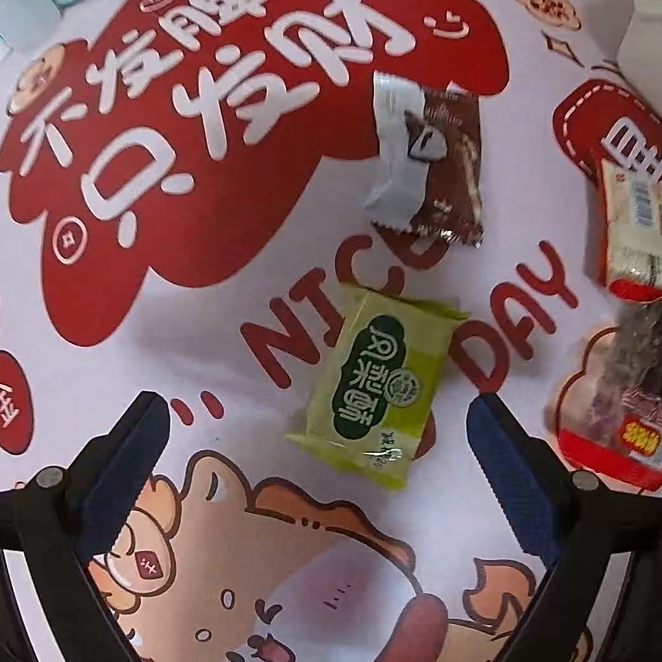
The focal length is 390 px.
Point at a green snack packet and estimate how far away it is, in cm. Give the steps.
Location: (367, 414)
Opposite edges: (327, 362), (431, 402)
Apparent size = √((431 - 327)² + (402 - 362)²) = 111 px
Physical size ≈ 4.0 cm
Distance = focal length × physical size / apparent size = 390 × 4.0 / 111 = 14.1 cm
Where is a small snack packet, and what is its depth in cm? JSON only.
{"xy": [427, 130], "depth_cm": 15.5}
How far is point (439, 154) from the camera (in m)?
0.151
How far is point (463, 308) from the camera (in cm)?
15.2
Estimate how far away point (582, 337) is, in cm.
14.1
